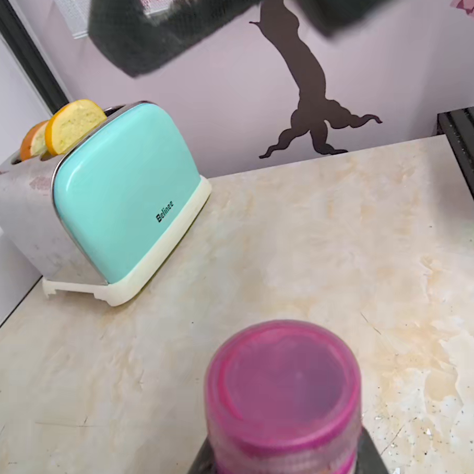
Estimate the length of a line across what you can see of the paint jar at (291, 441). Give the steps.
Real size ~ 2.9 cm
Edges: (210, 442), (358, 441)
Size in the image = sqrt((358 - 210)**2 + (442 - 441)**2) = 148 px
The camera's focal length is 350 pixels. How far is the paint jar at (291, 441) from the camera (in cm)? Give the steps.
Depth = focal length * real size / size in the image = 350 * 2.9 / 148 = 6.9 cm
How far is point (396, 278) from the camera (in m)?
0.41
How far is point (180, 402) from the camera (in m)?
0.36
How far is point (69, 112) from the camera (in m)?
0.47
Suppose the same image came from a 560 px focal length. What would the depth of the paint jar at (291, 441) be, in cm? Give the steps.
Depth = focal length * real size / size in the image = 560 * 2.9 / 148 = 11.0 cm
